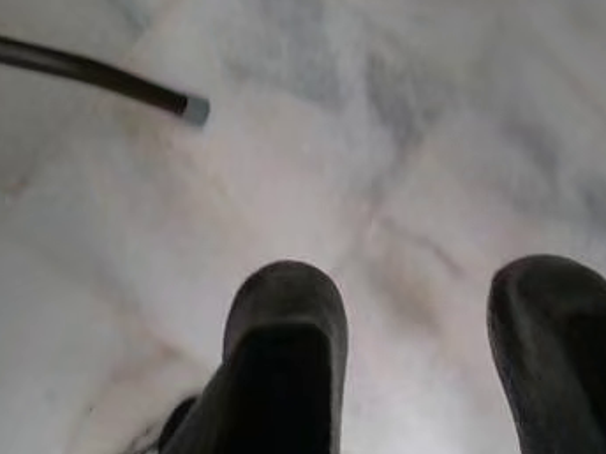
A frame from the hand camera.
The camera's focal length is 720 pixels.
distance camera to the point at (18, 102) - 64 centimetres
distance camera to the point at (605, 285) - 9 centimetres
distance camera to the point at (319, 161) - 67 centimetres
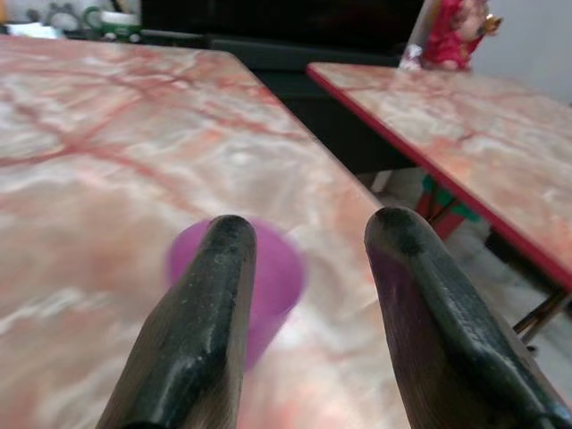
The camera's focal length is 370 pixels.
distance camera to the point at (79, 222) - 29 centimetres
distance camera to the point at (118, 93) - 48 centimetres
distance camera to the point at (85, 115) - 42 centimetres
